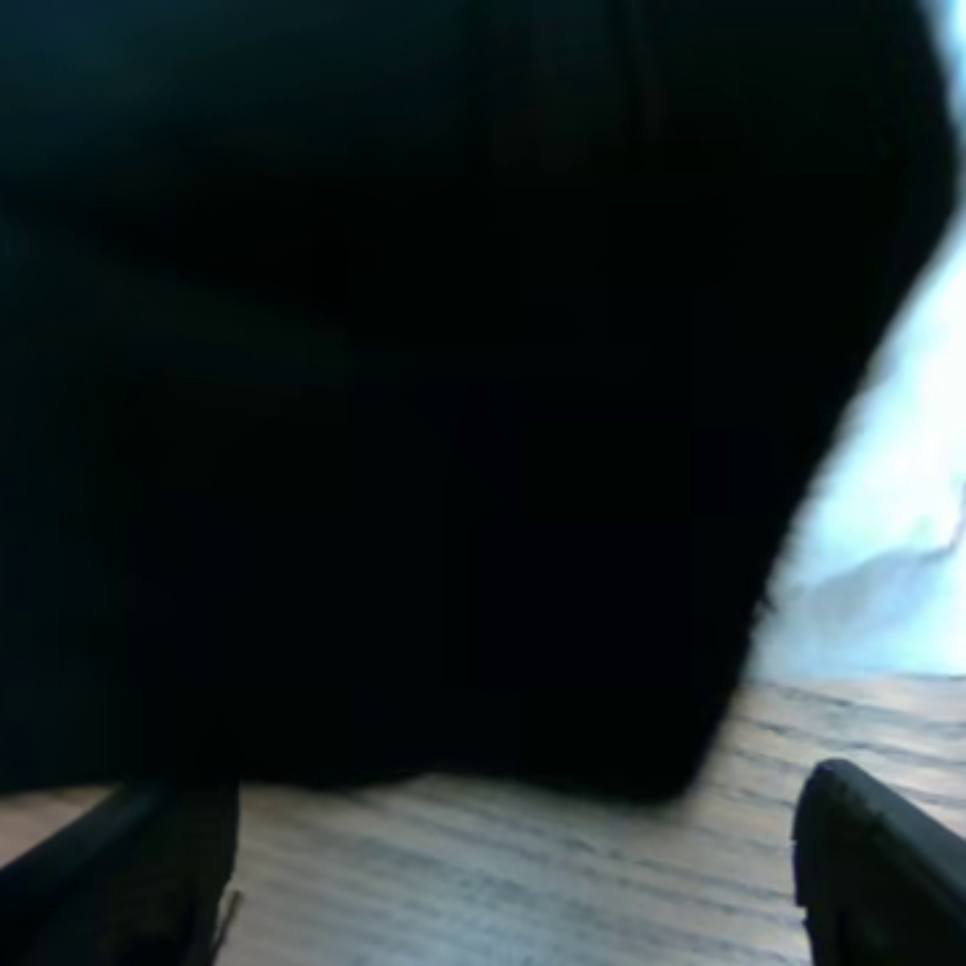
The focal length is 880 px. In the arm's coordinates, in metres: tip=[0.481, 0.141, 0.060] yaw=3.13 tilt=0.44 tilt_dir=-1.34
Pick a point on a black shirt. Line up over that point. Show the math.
Black shirt: pixel (256, 377)
Going straight down, the gripper lands at: (555, 660)
Offset right in the picture ≈ -0.056 m
Offset up in the picture ≈ 0.051 m
Picture right, in the arm's axes = (cos(yaw), sin(yaw)) = (cos(3.13), sin(3.13)) = (-1.000, 0.012)
Picture up, in the arm's axes = (-sin(yaw), cos(yaw)) = (-0.012, -1.000)
Move = offset right × picture right + offset up × picture up = -0.056 × (-1.000, 0.012) + 0.051 × (-0.012, -1.000) = (0.055, -0.052) m
Target = tip + move = (0.481, 0.141) + (0.055, -0.052) = (0.536, 0.089) m
Distance to move = √(0.055² + (-0.052)²) = 0.076 m
Lined up before the move (within 0.02 m)? 0.076 ≥ 0.02, so no
